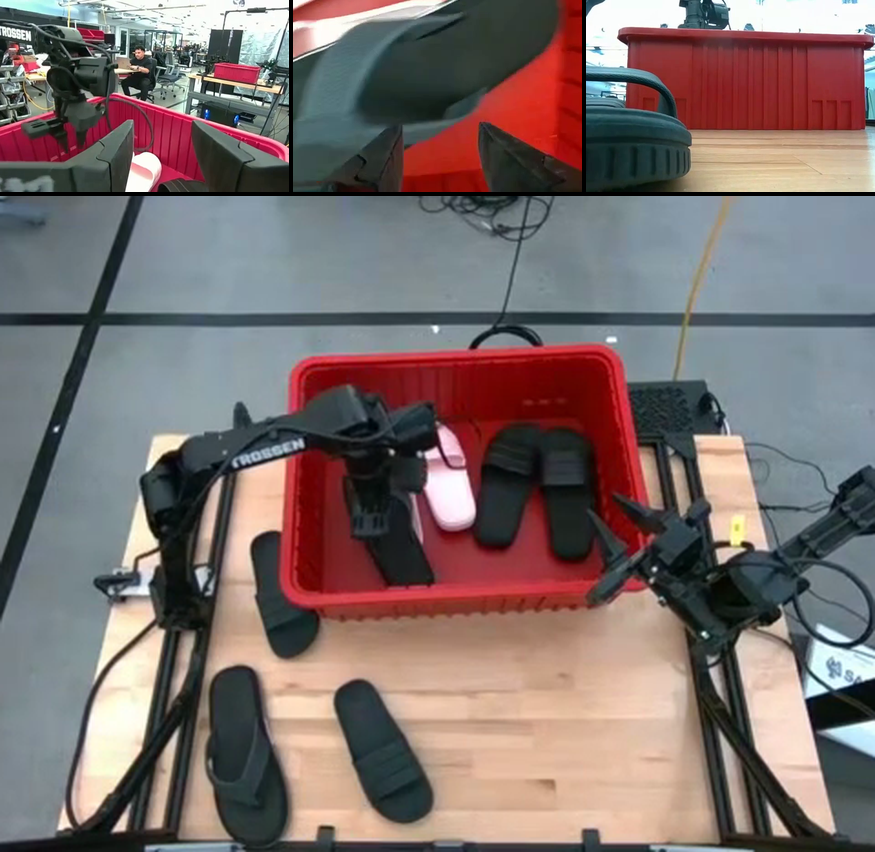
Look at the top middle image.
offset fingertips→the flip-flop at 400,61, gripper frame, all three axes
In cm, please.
2.5 centimetres left; 0.5 centimetres up; 10.4 centimetres forward
